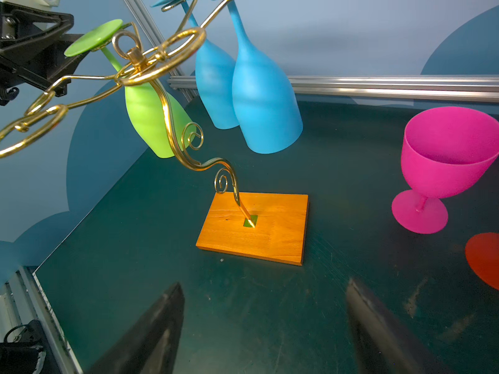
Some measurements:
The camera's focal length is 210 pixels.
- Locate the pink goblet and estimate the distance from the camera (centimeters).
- [451, 152], 27.1 centimeters
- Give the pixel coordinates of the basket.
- I don't see the basket anywhere in the frame.
